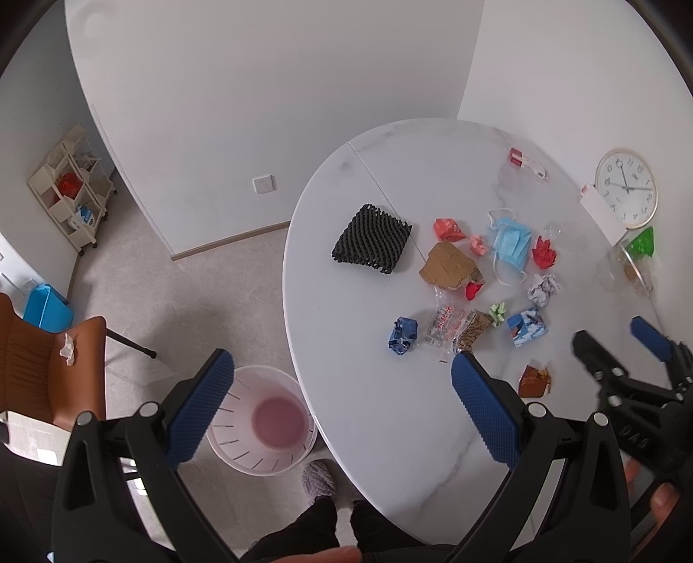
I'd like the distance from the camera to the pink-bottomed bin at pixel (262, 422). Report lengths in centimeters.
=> Approximately 69.1 cm.
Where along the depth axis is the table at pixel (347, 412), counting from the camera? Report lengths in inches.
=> Approximately 12.3 in.
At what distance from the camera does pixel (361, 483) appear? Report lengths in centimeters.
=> Approximately 26.2 cm.
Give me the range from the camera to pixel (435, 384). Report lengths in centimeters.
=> Approximately 33.2 cm.
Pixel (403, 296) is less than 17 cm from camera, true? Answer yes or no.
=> No.
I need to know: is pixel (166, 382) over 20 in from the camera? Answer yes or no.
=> Yes.
